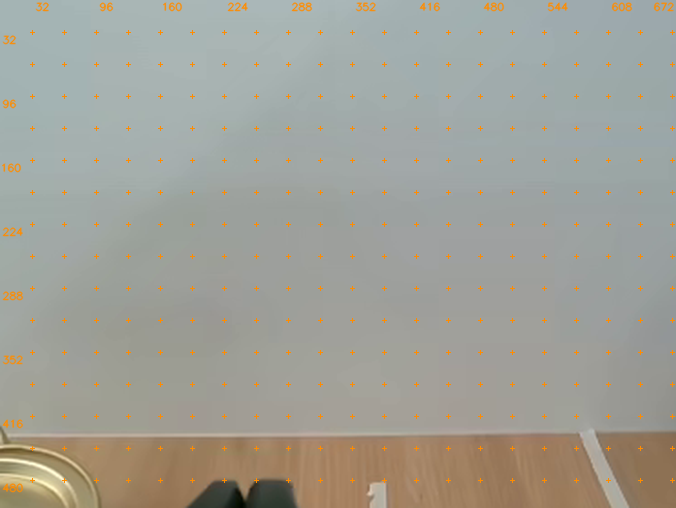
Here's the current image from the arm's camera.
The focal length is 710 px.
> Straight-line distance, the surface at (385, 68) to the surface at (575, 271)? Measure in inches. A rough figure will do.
8 inches.
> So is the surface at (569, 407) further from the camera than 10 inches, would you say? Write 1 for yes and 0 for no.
1
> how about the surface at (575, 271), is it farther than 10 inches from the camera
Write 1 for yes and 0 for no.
1
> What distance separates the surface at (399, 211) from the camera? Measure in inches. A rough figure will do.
19 inches.
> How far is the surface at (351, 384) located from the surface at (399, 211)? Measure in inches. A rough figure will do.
6 inches.
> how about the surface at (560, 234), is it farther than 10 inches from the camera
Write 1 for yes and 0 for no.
1
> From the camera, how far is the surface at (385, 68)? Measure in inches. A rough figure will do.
18 inches.
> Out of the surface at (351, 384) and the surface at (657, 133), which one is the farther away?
The surface at (351, 384).
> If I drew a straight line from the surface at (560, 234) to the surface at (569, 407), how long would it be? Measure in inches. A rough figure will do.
6 inches.
